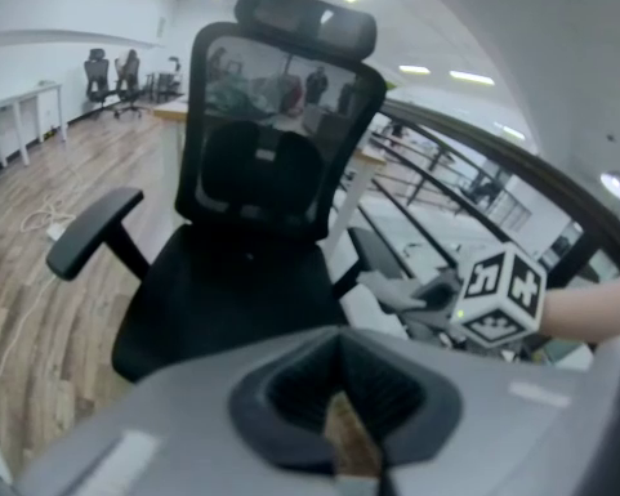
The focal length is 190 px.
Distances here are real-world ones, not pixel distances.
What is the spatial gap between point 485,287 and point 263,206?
0.529 metres

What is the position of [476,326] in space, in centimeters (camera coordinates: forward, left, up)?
(14.6, -16.2, -8.3)

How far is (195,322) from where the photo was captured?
37.7cm

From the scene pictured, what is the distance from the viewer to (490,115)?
282.2 cm

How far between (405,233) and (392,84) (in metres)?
1.838

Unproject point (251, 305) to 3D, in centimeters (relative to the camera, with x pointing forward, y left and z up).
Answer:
(44.8, 13.7, -13.6)

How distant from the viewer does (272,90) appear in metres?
0.393

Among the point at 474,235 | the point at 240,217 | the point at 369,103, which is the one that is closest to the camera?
the point at 369,103

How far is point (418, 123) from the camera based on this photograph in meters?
0.611

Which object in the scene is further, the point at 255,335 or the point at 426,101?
the point at 426,101

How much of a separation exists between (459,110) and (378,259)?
5848 millimetres

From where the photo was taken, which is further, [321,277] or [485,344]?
[321,277]

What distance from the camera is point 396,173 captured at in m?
2.472

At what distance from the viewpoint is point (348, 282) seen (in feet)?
1.664

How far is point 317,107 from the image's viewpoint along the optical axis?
16.71 inches

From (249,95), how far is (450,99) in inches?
234.72

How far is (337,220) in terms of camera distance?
895 millimetres

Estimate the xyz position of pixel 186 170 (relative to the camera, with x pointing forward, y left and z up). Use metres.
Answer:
(0.448, 0.327, 0.194)

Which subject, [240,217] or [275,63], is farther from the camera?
[240,217]

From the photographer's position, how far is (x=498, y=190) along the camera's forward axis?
116.89 inches

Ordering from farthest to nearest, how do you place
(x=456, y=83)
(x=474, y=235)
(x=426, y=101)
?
(x=426, y=101) → (x=456, y=83) → (x=474, y=235)

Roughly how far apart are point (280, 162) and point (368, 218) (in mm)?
626

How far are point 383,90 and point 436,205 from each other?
112.83 inches
